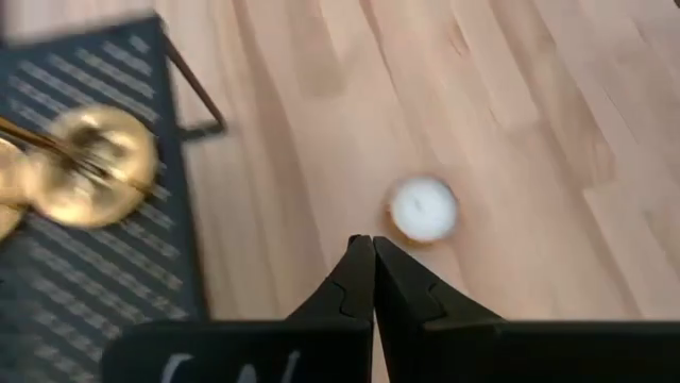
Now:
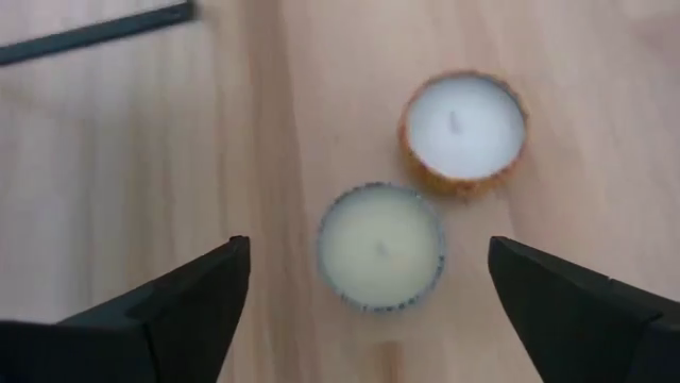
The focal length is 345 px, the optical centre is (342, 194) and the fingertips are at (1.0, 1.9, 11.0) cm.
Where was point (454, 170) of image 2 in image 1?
[421, 234]
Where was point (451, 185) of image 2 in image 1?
[421, 243]
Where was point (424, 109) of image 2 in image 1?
[401, 199]
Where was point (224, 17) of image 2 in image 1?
[245, 129]
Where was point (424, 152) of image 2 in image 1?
[403, 225]
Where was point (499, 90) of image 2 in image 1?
[441, 185]
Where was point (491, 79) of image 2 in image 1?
[436, 178]
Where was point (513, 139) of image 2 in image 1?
[451, 214]
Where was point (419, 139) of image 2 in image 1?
[400, 218]
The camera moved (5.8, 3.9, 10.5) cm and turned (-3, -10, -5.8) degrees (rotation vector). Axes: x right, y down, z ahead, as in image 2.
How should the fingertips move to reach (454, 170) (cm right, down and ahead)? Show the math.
Same point in image 1: (421, 234)
Lens distortion: small
Without the rotation = (421, 234) rotated by (3, 10, 5.8) degrees = (483, 229)
Parallax in y = 229 − 170 = 59 px
Pixels from centre = 229 − 194 = 35 px
Depth = (focal length × move down − pixels from centre × move ahead) ÷ parallax = (345 × 3.9 − 35 × 10.5) ÷ 59 = (1345.5 − 367.5) ÷ 59 = 978 ÷ 59 = 16.6 cm
Right of the camera = (x − centre x) × depth ÷ focal length = (454 − 342) × 16.6 ÷ 345 = 5.4 cm
Down from the camera = (y − centre y) × depth ÷ focal length = (170 − 194) × 16.6 ÷ 345 = -1.2 cm
From the fingertips = (right, down, depth) − fingertips = (5.4, -1.2, 16.6) − (1.0, 1.9, 11.0) = (4.4, -3.1, 5.6) cm
Between the fingers? no
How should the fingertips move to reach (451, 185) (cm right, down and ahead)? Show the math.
Same point in image 1: (421, 243)
Lens distortion: small
Without the rotation = (421, 243) rotated by (3, 10, 5.8) degrees = (482, 238)
Parallax in y = 238 − 185 = 53 px
Pixels from centre = 238 − 194 = 44 px
Depth = (focal length × move down − pixels from centre × move ahead) ÷ parallax = (345 × 3.9 − 44 × 10.5) ÷ 53 = (1345.5 − 462) ÷ 53 = 883.5 ÷ 53 = 16.7 cm
Right of the camera = (x − centre x) × depth ÷ focal length = (451 − 342) × 16.7 ÷ 345 = 5.3 cm
Down from the camera = (y − centre y) × depth ÷ focal length = (185 − 194) × 16.7 ÷ 345 = -0.4 cm
From the fingertips = (right, down, depth) − fingertips = (5.3, -0.4, 16.7) − (1.0, 1.9, 11.0) = (4.3, -2.3, 5.7) cm
Between the fingers? no
